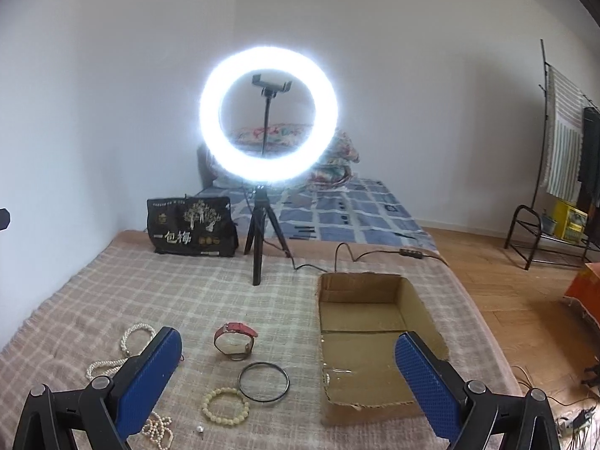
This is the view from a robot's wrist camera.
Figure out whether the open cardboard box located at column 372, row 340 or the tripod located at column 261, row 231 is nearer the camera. The open cardboard box sits closer.
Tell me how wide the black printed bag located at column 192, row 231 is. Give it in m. Around 0.149 meters, I'd say.
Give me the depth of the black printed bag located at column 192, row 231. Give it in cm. Close to 61.5 centimeters.
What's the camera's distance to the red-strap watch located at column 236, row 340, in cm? 39.9 centimeters, roughly.
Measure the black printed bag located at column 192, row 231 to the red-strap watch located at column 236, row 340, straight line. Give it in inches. Approximately 13.0 inches.
